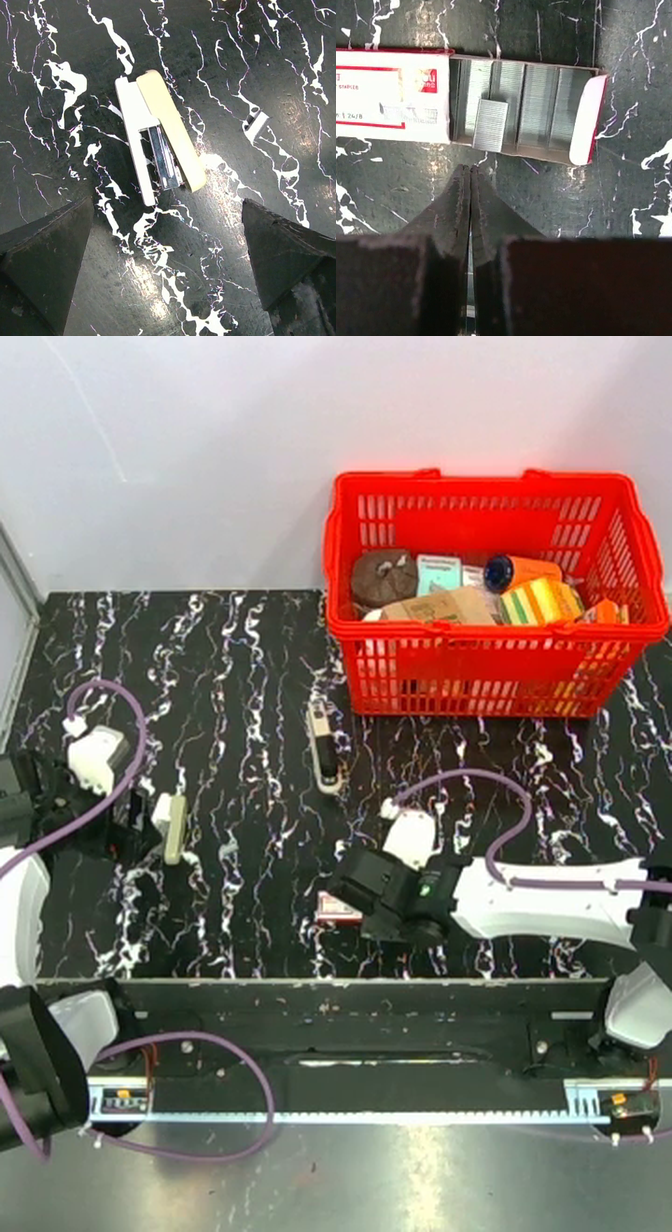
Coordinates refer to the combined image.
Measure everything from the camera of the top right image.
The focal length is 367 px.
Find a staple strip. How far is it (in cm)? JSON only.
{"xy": [492, 123], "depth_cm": 15.3}
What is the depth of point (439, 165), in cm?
17.6
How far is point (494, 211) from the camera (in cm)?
9.6
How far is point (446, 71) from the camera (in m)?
0.148
